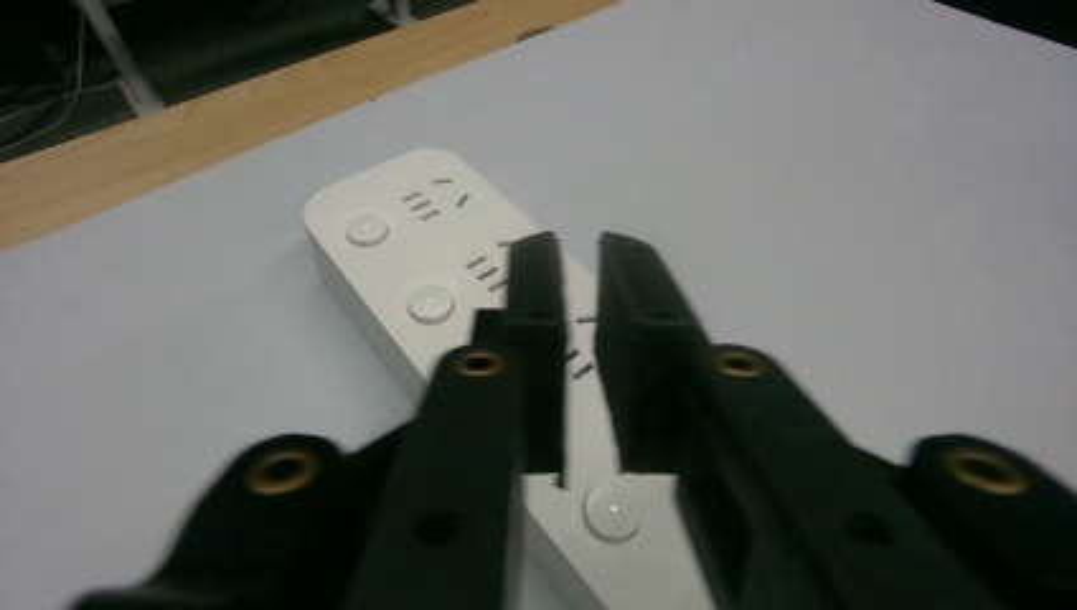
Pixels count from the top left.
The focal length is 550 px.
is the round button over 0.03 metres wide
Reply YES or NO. NO.
